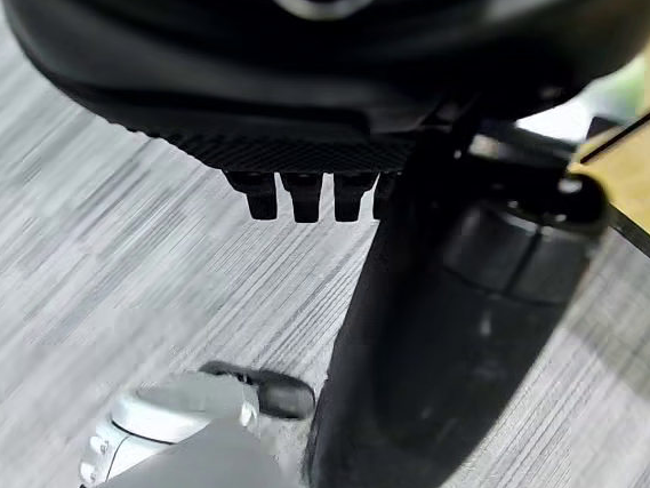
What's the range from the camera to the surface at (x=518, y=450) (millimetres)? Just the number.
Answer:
540
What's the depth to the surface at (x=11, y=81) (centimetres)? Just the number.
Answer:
69.0
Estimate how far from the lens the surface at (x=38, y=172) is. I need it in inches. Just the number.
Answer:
25.3
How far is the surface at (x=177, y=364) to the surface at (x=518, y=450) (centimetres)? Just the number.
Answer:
57.3
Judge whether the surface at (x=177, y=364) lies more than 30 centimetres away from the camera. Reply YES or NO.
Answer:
YES
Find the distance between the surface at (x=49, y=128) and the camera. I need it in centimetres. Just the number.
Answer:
66.5
